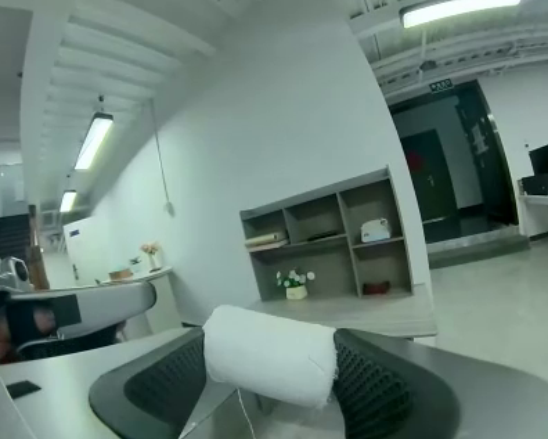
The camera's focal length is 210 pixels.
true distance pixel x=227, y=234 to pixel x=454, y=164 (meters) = 3.90
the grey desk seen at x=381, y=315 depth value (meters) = 0.73
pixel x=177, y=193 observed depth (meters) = 1.75
